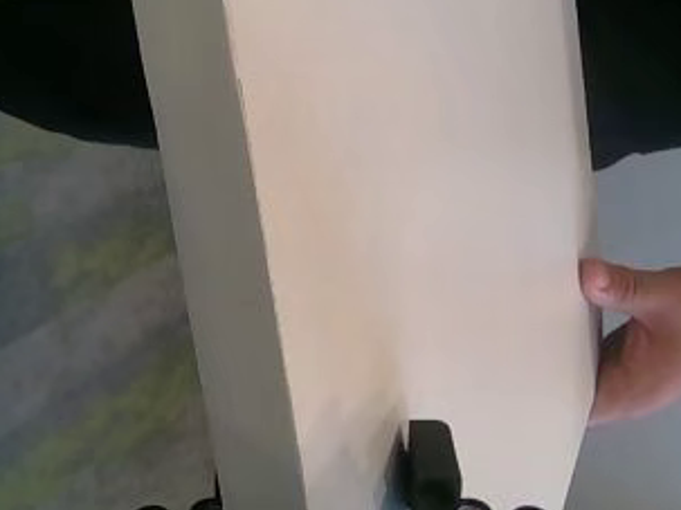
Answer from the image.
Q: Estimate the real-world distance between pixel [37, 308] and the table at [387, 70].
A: 43.3 inches
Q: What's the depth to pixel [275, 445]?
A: 5.4 inches
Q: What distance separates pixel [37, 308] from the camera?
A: 46.9 inches
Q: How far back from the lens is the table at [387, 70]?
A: 7.2 inches
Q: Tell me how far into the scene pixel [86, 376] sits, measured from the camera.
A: 50.4 inches
